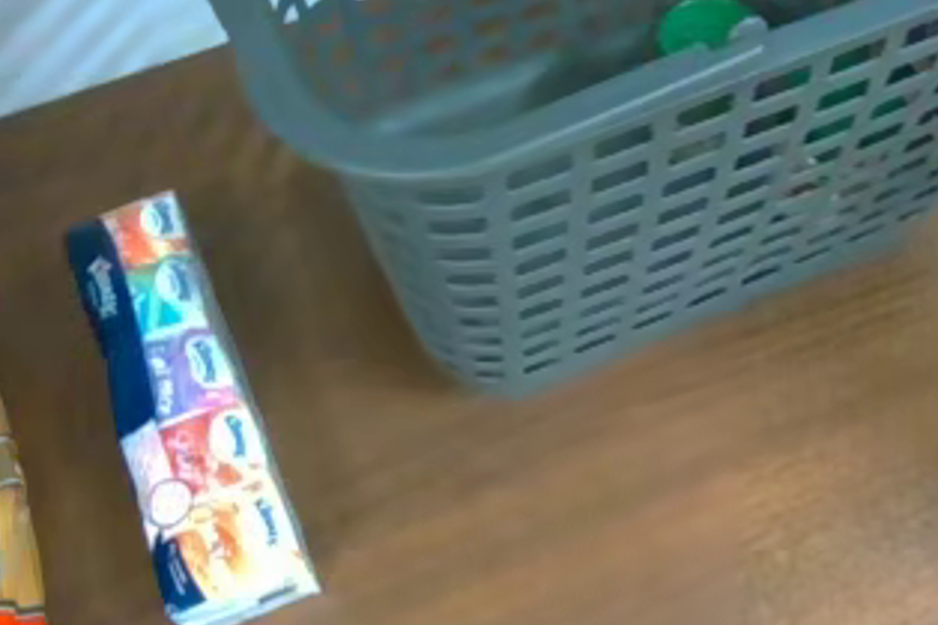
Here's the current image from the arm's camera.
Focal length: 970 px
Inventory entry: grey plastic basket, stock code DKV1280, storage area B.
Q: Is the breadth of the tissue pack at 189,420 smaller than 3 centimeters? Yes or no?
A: No
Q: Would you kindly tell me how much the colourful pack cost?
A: I'm afraid the photo can't tell me its price.
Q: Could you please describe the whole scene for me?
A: A grey plastic basket with slotted sides stands on a brown wood-look surface, with something green inside it. To its left lies a long, colourful pack with a dark blue section and several patterned panels. Part of an orange-yellow package is visible at the left edge.
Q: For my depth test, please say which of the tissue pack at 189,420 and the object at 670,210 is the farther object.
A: The tissue pack
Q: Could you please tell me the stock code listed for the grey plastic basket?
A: The stock code listed is DKV1280.
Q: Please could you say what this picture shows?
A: It shows a grey slotted basket and a multicoloured pack on a brown wood-look surface, with part of another package at the left edge.
